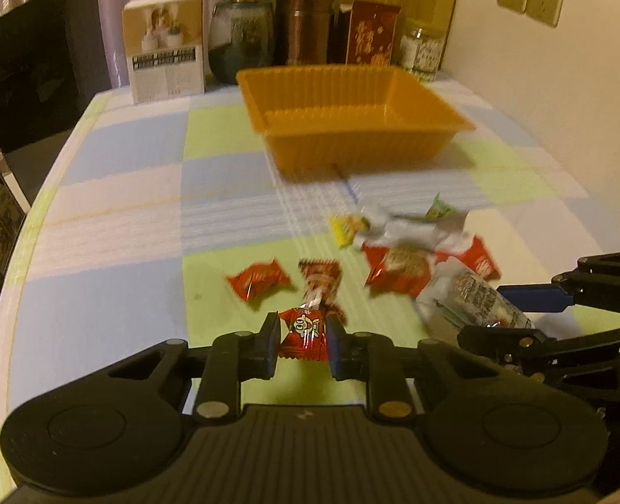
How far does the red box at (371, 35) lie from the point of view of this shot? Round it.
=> 49 centimetres
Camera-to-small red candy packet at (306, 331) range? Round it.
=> 14 centimetres
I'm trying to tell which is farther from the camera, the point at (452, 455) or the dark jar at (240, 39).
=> the dark jar at (240, 39)
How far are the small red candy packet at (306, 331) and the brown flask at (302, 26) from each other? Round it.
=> 53 centimetres
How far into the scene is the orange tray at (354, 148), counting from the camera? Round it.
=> 32 centimetres
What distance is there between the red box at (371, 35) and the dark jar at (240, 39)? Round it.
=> 26 centimetres
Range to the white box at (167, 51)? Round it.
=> 38 centimetres
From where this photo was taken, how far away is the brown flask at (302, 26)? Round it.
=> 45 centimetres
